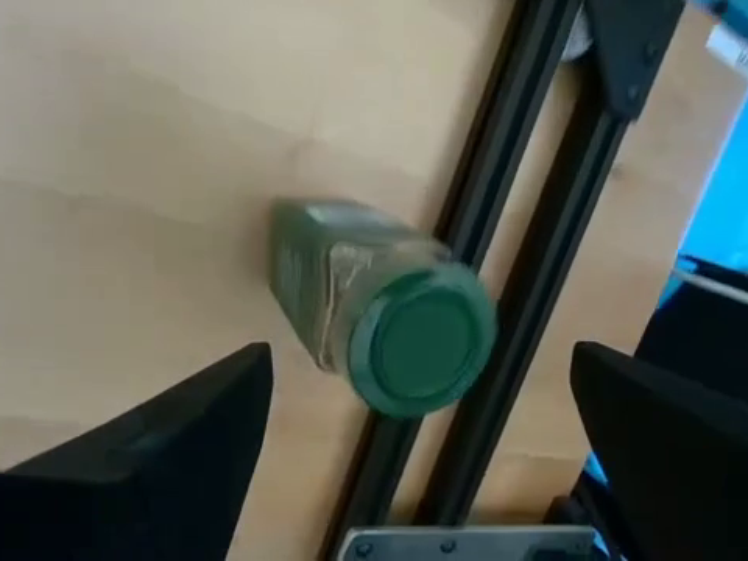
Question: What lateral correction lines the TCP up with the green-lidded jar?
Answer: Left 0.9 cm.

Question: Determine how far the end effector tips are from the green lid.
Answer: 3.0 cm.

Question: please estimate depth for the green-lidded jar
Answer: 13.3 cm.

